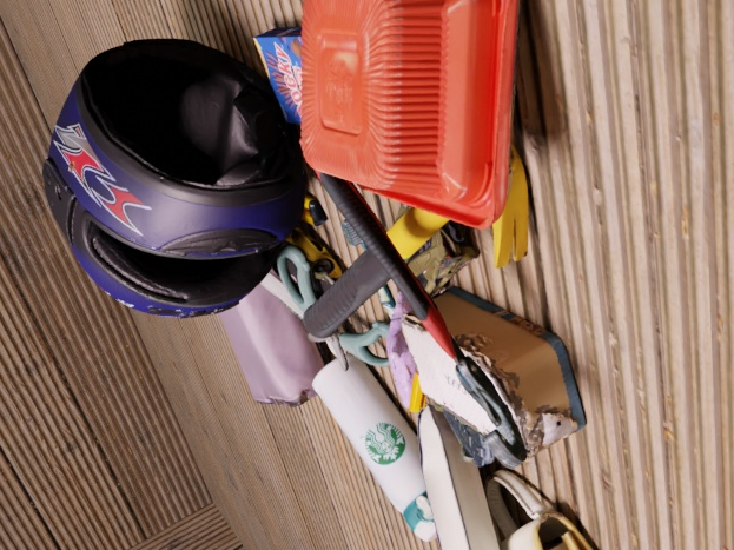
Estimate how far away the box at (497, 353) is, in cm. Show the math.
Opposite edges: (439, 294), (547, 447)
Actual size across the view: about 14.8 cm
Size in the image = sqrt((547 - 439)^2 + (447 - 294)^2) = 187 px
Focal length: about 1080 px
Depth = focal length * actual size / size in the image = 1080 * 14.8 / 187 = 85.5 cm
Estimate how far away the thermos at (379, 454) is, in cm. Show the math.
Opposite edges: (321, 368), (435, 537)
Actual size across the view: about 22.5 cm
Size in the image = sqrt((435 - 321)^2 + (537 - 368)^2) = 204 px
Depth = focal length * actual size / size in the image = 1080 * 22.5 / 204 = 119.1 cm
